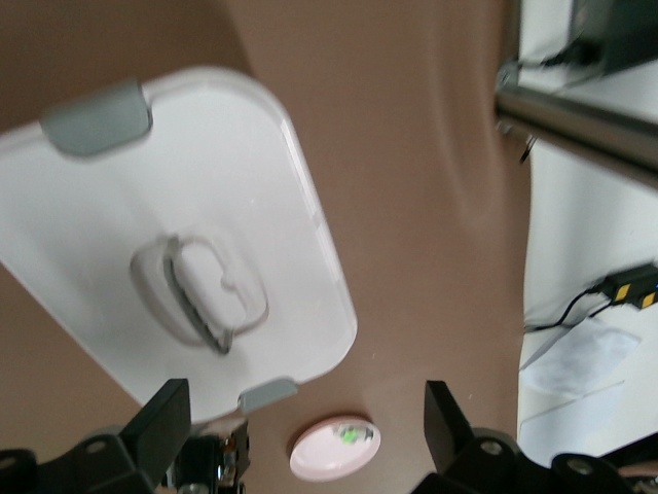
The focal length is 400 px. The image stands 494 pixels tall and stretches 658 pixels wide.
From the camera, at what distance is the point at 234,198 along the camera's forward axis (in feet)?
1.015

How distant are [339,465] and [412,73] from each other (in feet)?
2.387

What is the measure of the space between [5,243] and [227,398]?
0.247 m

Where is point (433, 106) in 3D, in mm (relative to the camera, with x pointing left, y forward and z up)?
(-120, 473, 173)

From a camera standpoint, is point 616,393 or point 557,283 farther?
point 616,393

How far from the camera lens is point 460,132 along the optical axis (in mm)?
500

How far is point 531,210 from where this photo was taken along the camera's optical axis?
1.978 ft

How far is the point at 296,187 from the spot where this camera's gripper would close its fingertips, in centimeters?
19.0

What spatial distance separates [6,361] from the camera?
498mm

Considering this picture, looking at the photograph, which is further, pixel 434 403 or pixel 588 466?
pixel 434 403

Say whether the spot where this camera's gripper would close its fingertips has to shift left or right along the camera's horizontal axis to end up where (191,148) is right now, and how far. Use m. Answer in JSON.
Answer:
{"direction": "left", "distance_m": 0.089}

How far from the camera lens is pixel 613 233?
2.228ft

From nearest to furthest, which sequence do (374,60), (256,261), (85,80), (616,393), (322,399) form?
(256,261)
(85,80)
(374,60)
(322,399)
(616,393)

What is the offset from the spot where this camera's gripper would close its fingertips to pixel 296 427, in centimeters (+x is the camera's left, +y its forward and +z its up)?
(5.5, 56.0, -25.9)

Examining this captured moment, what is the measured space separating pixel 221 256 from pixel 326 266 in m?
0.093

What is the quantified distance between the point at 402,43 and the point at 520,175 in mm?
260

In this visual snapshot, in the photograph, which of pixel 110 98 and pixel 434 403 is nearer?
pixel 434 403

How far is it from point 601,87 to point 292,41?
41.6cm

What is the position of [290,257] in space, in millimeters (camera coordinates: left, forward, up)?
(37, 351, -6)

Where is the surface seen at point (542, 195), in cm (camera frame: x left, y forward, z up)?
(-31.4, 59.2, 8.4)

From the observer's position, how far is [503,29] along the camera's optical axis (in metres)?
0.448

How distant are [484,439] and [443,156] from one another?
1.475ft

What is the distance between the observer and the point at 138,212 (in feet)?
0.971

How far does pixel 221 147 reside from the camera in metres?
0.286

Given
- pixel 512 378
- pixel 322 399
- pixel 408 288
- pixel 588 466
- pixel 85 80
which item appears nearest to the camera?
pixel 588 466

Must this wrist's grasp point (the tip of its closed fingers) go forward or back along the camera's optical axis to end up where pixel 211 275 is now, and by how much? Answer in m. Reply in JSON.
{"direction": "forward", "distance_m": 0.177}

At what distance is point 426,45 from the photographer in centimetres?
43.5
